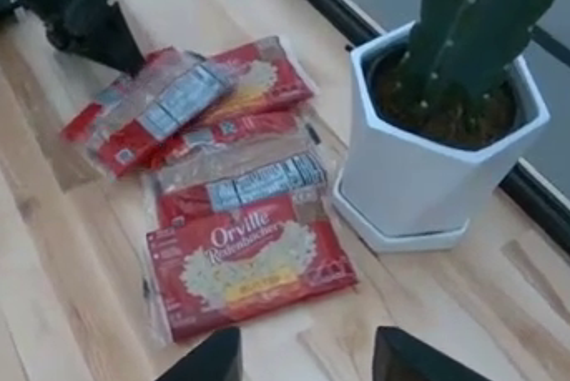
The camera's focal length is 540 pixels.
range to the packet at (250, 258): 0.453m.
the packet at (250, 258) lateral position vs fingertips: 0.019m to the left.
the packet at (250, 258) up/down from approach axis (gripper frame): 0.101m down.
